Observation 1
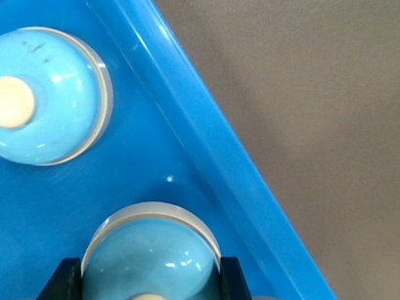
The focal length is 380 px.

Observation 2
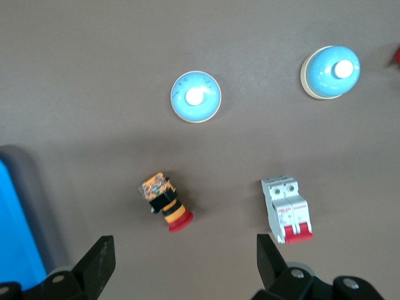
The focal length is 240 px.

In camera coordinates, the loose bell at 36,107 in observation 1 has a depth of 14 cm.
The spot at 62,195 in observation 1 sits 19 cm from the camera.
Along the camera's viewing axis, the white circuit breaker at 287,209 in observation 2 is 28 cm out.
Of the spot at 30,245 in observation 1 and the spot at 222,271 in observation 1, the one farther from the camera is the spot at 30,245 in observation 1.
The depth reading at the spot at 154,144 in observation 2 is 33 cm.
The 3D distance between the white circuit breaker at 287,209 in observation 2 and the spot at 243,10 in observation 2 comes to 25 cm.
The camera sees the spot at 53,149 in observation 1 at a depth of 15 cm.
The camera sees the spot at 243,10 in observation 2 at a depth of 30 cm.
